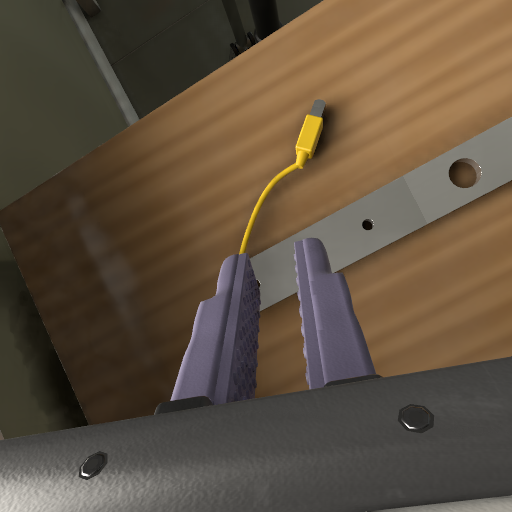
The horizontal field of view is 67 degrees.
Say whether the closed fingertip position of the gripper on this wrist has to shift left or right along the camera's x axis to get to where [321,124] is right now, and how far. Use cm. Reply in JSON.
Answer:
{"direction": "right", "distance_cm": 3.7}

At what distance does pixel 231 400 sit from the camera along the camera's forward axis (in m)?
0.087

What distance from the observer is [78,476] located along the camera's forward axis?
0.201 ft

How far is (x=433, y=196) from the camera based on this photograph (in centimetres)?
25.5

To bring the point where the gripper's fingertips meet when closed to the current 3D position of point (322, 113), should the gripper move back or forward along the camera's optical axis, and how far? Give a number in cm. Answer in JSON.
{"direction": "forward", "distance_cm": 11.7}

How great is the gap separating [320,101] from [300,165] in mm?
47

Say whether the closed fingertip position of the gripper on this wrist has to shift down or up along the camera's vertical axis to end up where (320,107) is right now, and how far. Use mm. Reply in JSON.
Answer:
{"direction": "up", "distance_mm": 108}

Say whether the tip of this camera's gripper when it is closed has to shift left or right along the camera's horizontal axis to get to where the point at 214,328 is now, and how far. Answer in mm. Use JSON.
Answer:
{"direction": "left", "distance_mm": 20}

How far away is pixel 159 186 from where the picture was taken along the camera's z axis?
298 millimetres

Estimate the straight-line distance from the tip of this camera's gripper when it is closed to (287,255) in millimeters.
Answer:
118

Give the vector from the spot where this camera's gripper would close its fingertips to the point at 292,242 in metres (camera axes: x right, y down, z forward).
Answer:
(0.017, -0.014, 0.117)

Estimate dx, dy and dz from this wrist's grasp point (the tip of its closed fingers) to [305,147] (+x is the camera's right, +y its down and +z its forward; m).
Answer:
(0.026, -0.079, 0.112)

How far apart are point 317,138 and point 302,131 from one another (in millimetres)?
12

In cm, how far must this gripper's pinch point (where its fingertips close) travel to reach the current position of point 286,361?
13.9

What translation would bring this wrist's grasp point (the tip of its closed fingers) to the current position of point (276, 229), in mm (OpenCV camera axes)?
(7, -24, 128)

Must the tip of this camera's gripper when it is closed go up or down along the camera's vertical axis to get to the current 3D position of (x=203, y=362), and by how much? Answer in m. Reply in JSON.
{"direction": "down", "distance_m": 0.022}

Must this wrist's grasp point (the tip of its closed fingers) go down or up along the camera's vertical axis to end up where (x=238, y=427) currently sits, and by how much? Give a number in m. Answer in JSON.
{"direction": "down", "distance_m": 0.022}

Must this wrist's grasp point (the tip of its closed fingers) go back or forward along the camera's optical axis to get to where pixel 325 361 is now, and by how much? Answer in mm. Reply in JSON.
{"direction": "back", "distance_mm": 66}

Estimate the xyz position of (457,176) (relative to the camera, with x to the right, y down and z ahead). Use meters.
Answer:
(0.136, -0.054, 0.261)

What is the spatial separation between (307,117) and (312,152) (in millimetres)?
24
